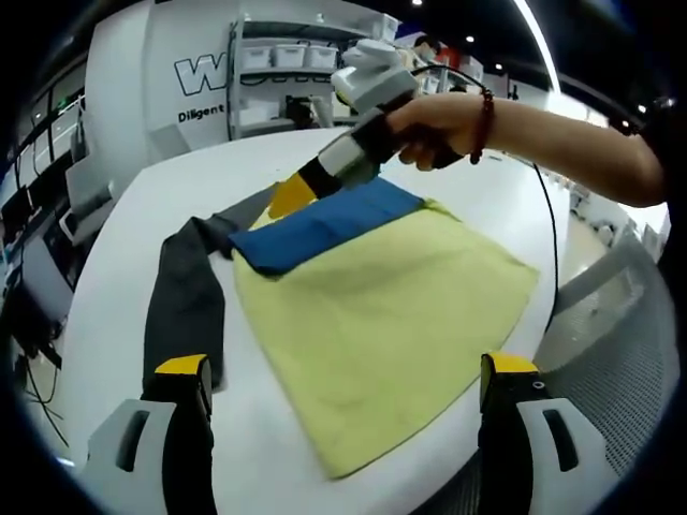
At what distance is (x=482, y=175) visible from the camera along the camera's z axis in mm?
666

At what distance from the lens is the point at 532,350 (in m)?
0.17

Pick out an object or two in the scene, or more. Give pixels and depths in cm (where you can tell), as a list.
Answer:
- pale yellow shirt (386,311): 21.2 cm
- mesh chair (628,343)
- black cable (554,229)
- white table (129,225)

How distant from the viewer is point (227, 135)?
2.01 m

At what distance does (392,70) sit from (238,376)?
287 mm

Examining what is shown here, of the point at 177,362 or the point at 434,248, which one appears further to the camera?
the point at 434,248

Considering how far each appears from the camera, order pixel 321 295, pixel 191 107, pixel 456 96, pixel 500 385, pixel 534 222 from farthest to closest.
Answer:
pixel 191 107, pixel 534 222, pixel 321 295, pixel 456 96, pixel 500 385

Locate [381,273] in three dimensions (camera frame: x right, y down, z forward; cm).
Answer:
(3.7, 1.7, 25.2)

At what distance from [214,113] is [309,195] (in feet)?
8.52

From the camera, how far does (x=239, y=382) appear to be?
145mm

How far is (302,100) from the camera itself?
230.8 cm

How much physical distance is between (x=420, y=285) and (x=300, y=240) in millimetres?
153

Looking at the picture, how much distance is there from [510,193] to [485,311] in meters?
0.57

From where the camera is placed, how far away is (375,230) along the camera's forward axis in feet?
1.05

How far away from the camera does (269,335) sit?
18.2 cm

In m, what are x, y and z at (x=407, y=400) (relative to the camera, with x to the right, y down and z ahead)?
(0.045, 0.110, 0.145)

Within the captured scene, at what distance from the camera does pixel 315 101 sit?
4.961ft

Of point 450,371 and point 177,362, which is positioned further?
point 450,371
